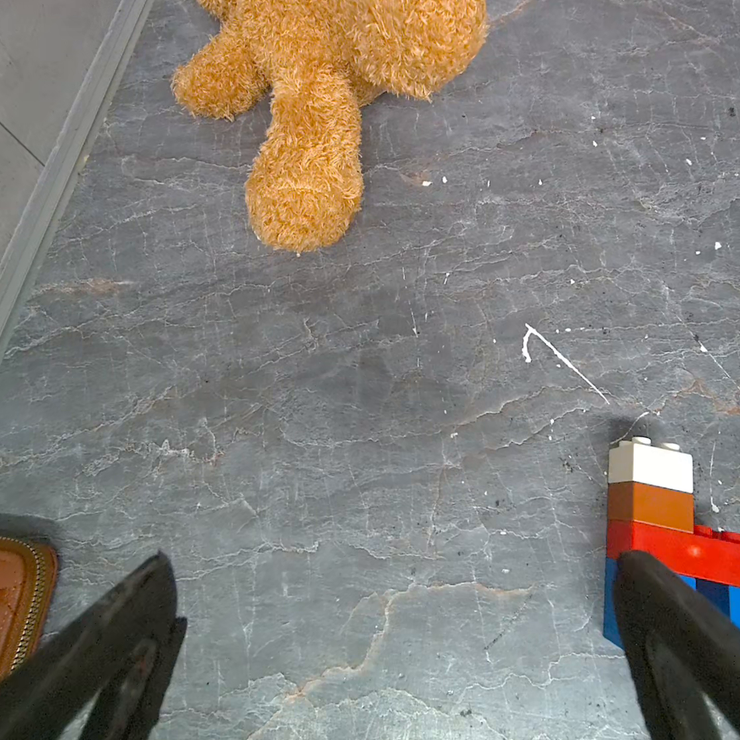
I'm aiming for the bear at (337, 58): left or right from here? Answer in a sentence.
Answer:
To bring the tool in line with the bear at (337, 58), nudge it left.
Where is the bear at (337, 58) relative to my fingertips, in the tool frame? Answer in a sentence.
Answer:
Measured from the fingertips in the gripper's own frame, the bear at (337, 58) lies 1.6 inches left, 4.3 inches up and 10.8 inches forward.
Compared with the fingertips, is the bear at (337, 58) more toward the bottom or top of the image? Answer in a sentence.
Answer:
The bear at (337, 58) is closer to the top edge than the fingertips.
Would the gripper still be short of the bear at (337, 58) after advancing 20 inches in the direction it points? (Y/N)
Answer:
N
